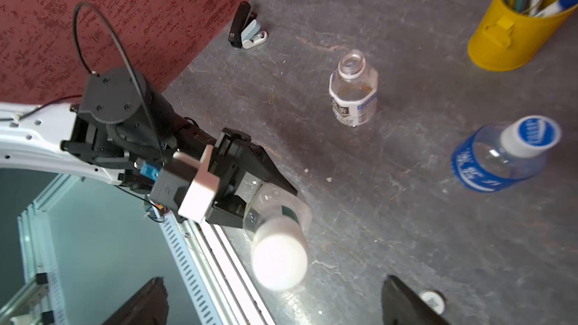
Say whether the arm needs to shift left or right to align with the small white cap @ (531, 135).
Right
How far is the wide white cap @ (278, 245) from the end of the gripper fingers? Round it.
6 cm
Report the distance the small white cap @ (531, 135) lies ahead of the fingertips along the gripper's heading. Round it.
13 cm
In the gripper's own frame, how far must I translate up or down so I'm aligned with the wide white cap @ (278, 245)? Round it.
Down 3 cm
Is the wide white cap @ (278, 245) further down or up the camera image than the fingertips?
Up
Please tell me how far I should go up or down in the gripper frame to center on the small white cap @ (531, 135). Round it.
Up 1 cm
